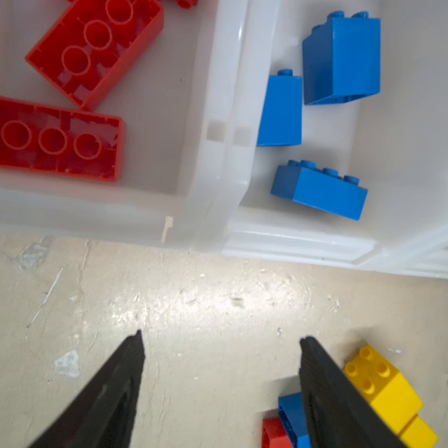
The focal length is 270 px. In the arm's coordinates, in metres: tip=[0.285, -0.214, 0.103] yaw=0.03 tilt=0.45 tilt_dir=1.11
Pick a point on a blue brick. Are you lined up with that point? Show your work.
Blue brick: at (282, 110)
Going straight down, the gripper lands at: (188, 269)
Gap right in the picture ≈ 0.055 m
Gap up in the picture ≈ 0.095 m
Picture right, in the arm's axes = (cos(yaw), sin(yaw)) = (cos(0.03), sin(0.03)) = (1.000, 0.030)
Picture up, in the arm's axes = (-sin(yaw), cos(yaw)) = (-0.030, 1.000)
Move = gap right · picture right + gap up · picture up = 0.055 · (1.000, 0.030) + 0.095 · (-0.030, 1.000) = (0.052, 0.097) m
Target = tip + move = (0.285, -0.214) + (0.052, 0.097) = (0.337, -0.117) m
Length of the move = √(0.052² + 0.097²) = 0.110 m
Lined up (within 0.02 m)? 0.110 ≥ 0.02, so no
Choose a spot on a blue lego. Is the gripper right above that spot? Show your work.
Blue lego: at (341, 46)
Going straight down, the gripper lands at: (188, 269)
Gap right in the picture ≈ 0.081 m
Gap up in the picture ≈ 0.125 m
Picture right, in the arm's axes = (cos(yaw), sin(yaw)) = (cos(0.03), sin(0.03)) = (1.000, 0.030)
Picture up, in the arm's axes = (-sin(yaw), cos(yaw)) = (-0.030, 1.000)
Move = gap right · picture right + gap up · picture up = 0.081 · (1.000, 0.030) + 0.125 · (-0.030, 1.000) = (0.077, 0.127) m
Target = tip + move = (0.285, -0.214) + (0.077, 0.127) = (0.362, -0.087) m
Length of the move = √(0.077² + 0.127²) = 0.149 m
Lined up (within 0.02 m)? 0.149 ≥ 0.02, so no
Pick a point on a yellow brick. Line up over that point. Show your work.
Yellow brick: at (384, 386)
Going straight down, the gripper lands at: (188, 269)
Gap right in the picture ≈ 0.135 m
Gap up in the picture ≈ -0.081 m
Picture right, in the arm's axes = (cos(yaw), sin(yaw)) = (cos(0.03), sin(0.03)) = (1.000, 0.030)
Picture up, in the arm's axes = (-sin(yaw), cos(yaw)) = (-0.030, 1.000)
Move = gap right · picture right + gap up · picture up = 0.135 · (1.000, 0.030) + (-0.081) · (-0.030, 1.000) = (0.137, -0.077) m
Target = tip + move = (0.285, -0.214) + (0.137, -0.077) = (0.422, -0.291) m
Length of the move = √(0.137² + (-0.077)²) = 0.157 m
Lined up before moving (within 0.02 m)? 0.157 ≥ 0.02, so no
